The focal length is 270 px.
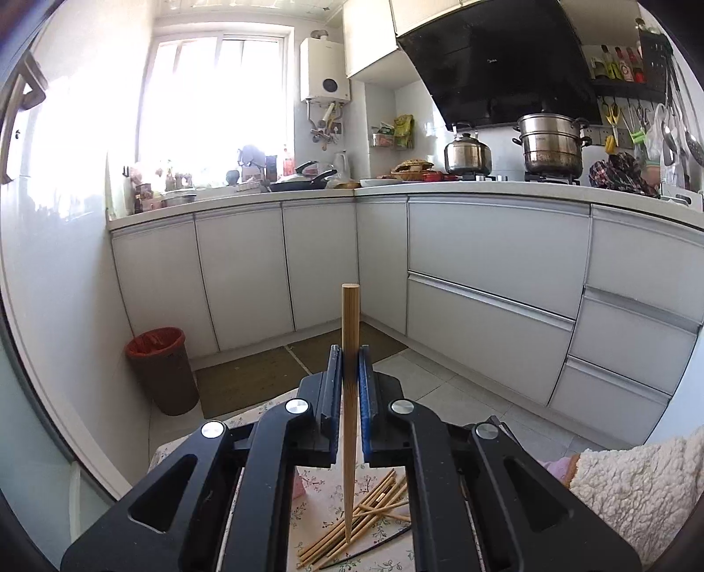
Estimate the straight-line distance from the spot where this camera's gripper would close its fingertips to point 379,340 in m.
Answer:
1.325

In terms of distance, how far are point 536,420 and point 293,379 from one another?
100.2 centimetres

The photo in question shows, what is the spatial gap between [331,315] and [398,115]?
145.4cm

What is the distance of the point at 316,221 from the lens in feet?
4.237

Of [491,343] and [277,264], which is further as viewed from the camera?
[277,264]

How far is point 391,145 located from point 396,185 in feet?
2.487

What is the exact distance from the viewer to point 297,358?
50.05 inches

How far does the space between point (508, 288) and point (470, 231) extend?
23.4 cm

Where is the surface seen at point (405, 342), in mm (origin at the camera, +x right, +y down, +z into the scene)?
(269, 280, 1351)

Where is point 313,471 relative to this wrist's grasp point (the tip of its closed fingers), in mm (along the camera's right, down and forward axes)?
(-72, 306, 289)

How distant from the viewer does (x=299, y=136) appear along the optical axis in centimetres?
164.3

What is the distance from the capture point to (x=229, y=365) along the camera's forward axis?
119.7 cm

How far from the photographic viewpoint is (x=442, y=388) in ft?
3.311

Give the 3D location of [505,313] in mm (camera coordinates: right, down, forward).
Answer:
(506, 86, 797)

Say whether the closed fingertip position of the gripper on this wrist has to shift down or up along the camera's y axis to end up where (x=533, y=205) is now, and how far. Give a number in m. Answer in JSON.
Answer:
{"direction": "up", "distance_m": 0.273}

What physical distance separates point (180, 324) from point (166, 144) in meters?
1.182

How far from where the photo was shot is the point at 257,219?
1.129 metres

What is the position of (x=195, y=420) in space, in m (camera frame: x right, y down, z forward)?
(-0.605, 0.510, 0.824)

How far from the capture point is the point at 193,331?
107.2 centimetres

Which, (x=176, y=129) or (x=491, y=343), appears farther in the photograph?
(x=176, y=129)

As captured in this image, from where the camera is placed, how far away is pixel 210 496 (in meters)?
0.042

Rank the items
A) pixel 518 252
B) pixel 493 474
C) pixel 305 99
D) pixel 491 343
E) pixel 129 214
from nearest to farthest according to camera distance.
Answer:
pixel 493 474 → pixel 518 252 → pixel 491 343 → pixel 129 214 → pixel 305 99

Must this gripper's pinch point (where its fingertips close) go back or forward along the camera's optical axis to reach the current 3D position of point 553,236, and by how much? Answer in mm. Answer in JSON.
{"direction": "forward", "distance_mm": 470}

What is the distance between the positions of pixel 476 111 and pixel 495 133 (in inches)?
6.44

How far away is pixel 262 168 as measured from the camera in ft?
4.836

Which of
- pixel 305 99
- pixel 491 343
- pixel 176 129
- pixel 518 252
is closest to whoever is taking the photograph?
pixel 518 252
